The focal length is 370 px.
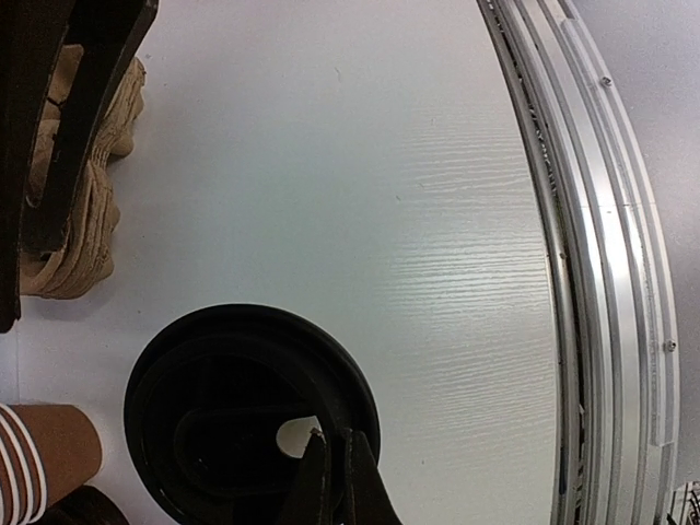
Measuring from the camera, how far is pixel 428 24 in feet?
0.979

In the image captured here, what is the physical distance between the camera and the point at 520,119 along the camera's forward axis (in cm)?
27.9

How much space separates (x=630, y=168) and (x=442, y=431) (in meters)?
0.267

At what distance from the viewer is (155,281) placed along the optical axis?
26.4cm

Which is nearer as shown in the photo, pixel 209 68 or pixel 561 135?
pixel 561 135

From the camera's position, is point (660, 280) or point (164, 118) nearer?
point (660, 280)

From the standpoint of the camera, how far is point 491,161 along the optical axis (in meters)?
0.268

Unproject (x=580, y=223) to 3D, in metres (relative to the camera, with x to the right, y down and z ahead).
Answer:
(0.186, -0.025, 0.246)

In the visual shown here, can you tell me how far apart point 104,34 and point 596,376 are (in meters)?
0.335

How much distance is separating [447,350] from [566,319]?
10.3 cm

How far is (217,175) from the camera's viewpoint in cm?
27.8

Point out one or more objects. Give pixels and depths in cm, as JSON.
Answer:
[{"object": "black lid", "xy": [220, 394], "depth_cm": 10.0}]

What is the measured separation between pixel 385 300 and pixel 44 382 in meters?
0.313

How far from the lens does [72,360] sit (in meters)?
0.255

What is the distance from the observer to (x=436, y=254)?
257 millimetres

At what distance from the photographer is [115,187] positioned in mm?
283

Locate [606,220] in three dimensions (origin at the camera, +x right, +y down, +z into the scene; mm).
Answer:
(211, -28, 241)

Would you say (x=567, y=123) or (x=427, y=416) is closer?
(x=427, y=416)
